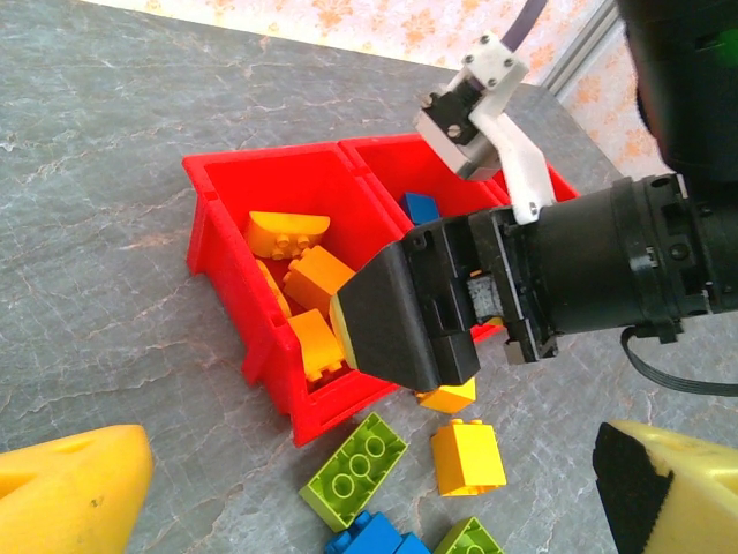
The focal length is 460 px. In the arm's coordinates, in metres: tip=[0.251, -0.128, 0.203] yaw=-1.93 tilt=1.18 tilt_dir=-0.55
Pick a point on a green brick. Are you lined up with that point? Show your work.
Green brick: pixel (341, 487)
Spot straight below the gripper: below the picture
Error right in the picture ≈ 0.060 m
Error up in the picture ≈ 0.040 m
Picture right, in the arm's axes = (cos(yaw), sin(yaw)) = (cos(-1.93), sin(-1.93)) = (-0.352, -0.936)
Picture up, in the arm's axes = (-sin(yaw), cos(yaw)) = (0.936, -0.352)
Move = error right × picture right + error up × picture up = 0.060 × (-0.352, -0.936) + 0.040 × (0.936, -0.352) = (0.016, -0.070) m
Target = tip + move = (0.251, -0.128) + (0.016, -0.070) = (0.267, -0.198) m
Distance to move = √(0.016² + (-0.070)²) = 0.072 m
Lined up (within 0.02 m)? 0.072 ≥ 0.02, so no
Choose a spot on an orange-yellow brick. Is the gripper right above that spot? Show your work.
Orange-yellow brick: pixel (469, 470)
Spot straight below the gripper: below the picture
Error right in the picture ≈ 0.139 m
Error up in the picture ≈ 0.056 m
Picture right, in the arm's axes = (cos(yaw), sin(yaw)) = (cos(-1.93), sin(-1.93)) = (-0.352, -0.936)
Picture up, in the arm's axes = (-sin(yaw), cos(yaw)) = (0.936, -0.352)
Move = error right × picture right + error up × picture up = 0.139 × (-0.352, -0.936) + 0.056 × (0.936, -0.352) = (0.003, -0.150) m
Target = tip + move = (0.251, -0.128) + (0.003, -0.150) = (0.254, -0.278) m
Distance to move = √(0.003² + (-0.150)²) = 0.150 m
Lined up (within 0.02 m)? 0.150 ≥ 0.02, so no
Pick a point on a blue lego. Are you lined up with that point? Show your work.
Blue lego: pixel (421, 208)
Spot straight below the gripper: below the picture
Error right in the picture ≈ 0.118 m
Error up in the picture ≈ 0.278 m
Picture right, in the arm's axes = (cos(yaw), sin(yaw)) = (cos(-1.93), sin(-1.93)) = (-0.352, -0.936)
Picture up, in the arm's axes = (-sin(yaw), cos(yaw)) = (0.936, -0.352)
Move = error right × picture right + error up × picture up = 0.118 × (-0.352, -0.936) + 0.278 × (0.936, -0.352) = (0.219, -0.208) m
Target = tip + move = (0.251, -0.128) + (0.219, -0.208) = (0.470, -0.336) m
Distance to move = √(0.219² + (-0.208)²) = 0.302 m
Lined up (within 0.02 m)? 0.302 ≥ 0.02, so no
